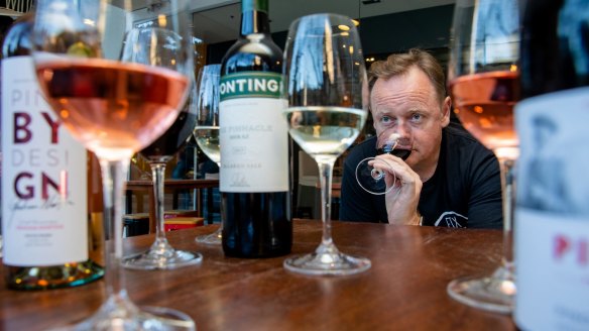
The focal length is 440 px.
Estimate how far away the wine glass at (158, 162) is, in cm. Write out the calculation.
Endpoints: (154, 30), (152, 269)
Physical size ≈ 32.4 cm
Size in pixels = √((154 - 152)² + (269 - 30)²) = 239 px
Depth = focal length × physical size / size in pixels = 440 × 32.4 / 239 = 59.6 cm
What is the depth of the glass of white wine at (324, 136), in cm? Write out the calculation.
Endpoints: (327, 13), (327, 274)
Physical size ≈ 34.3 cm
Size in pixels = 274 - 13 = 261 px
Depth = focal length × physical size / size in pixels = 440 × 34.3 / 261 = 57.8 cm
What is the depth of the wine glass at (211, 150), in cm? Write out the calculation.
Endpoints: (206, 65), (207, 245)
Physical size ≈ 36.4 cm
Size in pixels = √((207 - 206)² + (245 - 65)²) = 180 px
Depth = focal length × physical size / size in pixels = 440 × 36.4 / 180 = 89.0 cm
